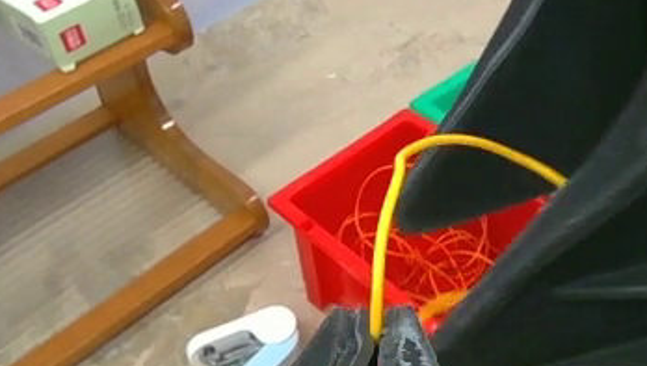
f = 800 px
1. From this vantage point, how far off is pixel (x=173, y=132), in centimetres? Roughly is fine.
58cm.
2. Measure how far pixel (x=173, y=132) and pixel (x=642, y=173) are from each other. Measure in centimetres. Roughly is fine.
48cm or so.
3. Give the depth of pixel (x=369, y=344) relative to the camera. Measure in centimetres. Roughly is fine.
12cm from the camera.
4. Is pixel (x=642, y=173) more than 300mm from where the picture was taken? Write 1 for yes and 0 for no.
0
